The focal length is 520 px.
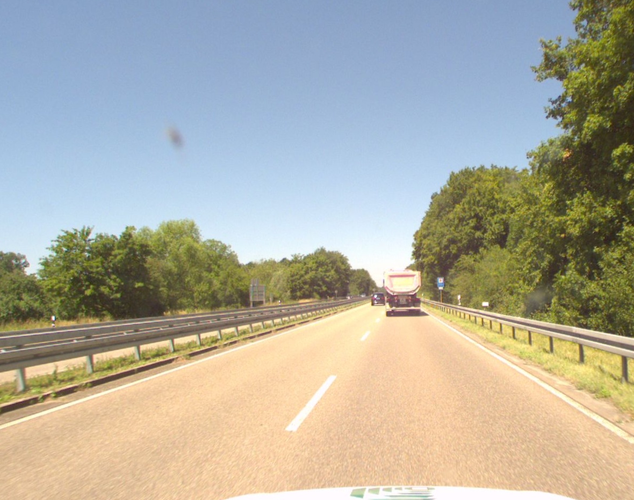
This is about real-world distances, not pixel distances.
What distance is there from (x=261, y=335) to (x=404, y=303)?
15970mm

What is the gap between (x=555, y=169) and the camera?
17.7 m

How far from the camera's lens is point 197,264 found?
62668 mm

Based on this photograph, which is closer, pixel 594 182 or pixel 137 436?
pixel 137 436

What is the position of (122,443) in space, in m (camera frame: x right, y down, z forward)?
(-2.00, 2.03, 5.67)

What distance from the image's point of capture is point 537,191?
1982 centimetres

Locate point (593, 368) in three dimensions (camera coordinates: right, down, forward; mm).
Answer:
(4807, 2027, 8350)

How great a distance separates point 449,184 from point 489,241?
40.3ft

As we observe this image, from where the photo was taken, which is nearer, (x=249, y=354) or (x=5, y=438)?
(x=5, y=438)

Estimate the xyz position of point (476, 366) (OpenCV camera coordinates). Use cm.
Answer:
(328, 235, 1015)

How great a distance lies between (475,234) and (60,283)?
33.6m

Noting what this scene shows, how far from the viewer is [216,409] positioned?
7.21 m

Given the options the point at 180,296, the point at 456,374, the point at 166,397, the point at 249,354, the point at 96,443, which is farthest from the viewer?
the point at 180,296

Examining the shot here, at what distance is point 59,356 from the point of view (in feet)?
32.7

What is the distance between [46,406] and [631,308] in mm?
12642

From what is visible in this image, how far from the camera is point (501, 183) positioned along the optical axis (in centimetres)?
5407

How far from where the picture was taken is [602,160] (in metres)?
15.4

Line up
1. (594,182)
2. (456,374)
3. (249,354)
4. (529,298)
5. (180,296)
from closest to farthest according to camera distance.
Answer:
(456,374) < (249,354) < (594,182) < (529,298) < (180,296)

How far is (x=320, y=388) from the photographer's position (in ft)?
27.7

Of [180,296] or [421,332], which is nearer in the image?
[421,332]

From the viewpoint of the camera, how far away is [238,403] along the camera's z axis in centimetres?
761

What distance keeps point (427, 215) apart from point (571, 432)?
57755mm

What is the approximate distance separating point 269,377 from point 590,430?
19.8 ft
